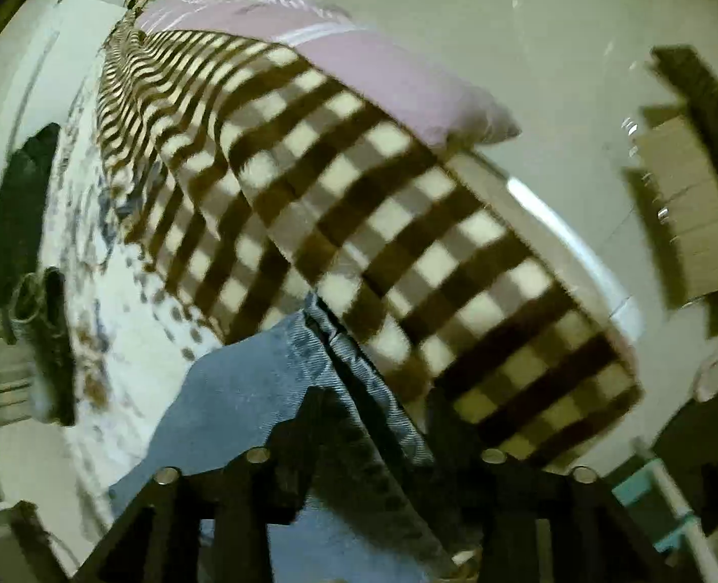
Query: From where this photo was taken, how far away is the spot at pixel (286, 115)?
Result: Around 143 millimeters.
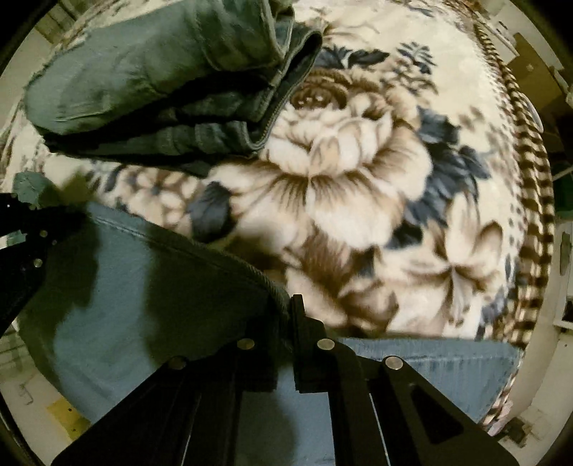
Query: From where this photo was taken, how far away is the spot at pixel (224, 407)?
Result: Around 46 millimeters.
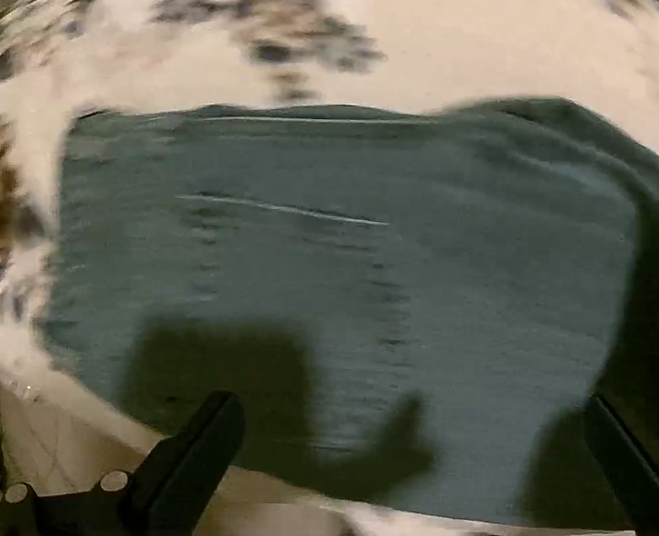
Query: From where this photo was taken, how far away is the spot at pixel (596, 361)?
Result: Around 167 millimeters.
